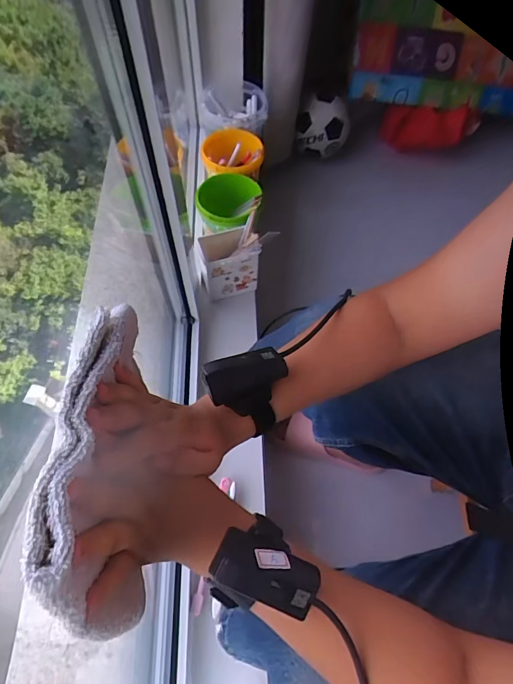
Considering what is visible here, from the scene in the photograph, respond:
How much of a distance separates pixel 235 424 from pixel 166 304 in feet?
1.525

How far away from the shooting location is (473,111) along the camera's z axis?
133.3 centimetres

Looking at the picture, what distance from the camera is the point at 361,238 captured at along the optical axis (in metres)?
1.568

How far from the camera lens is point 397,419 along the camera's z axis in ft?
1.564

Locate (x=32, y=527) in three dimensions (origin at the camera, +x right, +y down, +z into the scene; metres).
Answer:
(-0.099, 0.082, 0.182)

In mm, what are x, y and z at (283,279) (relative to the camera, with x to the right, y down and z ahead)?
(103, -238, 1565)

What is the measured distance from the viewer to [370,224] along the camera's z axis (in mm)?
1539

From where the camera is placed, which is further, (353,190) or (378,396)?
(353,190)

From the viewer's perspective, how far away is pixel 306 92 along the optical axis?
1420 millimetres

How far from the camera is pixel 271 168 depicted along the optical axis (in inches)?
50.31

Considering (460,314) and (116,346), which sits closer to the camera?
(116,346)

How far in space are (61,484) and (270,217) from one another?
1310mm

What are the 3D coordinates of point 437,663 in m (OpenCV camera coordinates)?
(0.125, 0.220, 0.283)

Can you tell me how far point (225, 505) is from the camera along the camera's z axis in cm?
31.7

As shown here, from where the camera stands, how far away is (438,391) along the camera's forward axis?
1.491 ft

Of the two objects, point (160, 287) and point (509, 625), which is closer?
point (509, 625)

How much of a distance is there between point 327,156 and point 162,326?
0.881 m

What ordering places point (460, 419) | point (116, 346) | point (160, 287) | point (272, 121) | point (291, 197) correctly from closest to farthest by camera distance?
point (116, 346) → point (460, 419) → point (160, 287) → point (272, 121) → point (291, 197)

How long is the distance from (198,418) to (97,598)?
0.140 metres

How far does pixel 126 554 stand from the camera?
0.890 ft

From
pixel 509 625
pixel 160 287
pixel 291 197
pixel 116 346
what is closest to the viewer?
pixel 116 346

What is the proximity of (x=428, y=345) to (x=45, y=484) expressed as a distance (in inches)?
13.52

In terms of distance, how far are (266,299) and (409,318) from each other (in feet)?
3.917
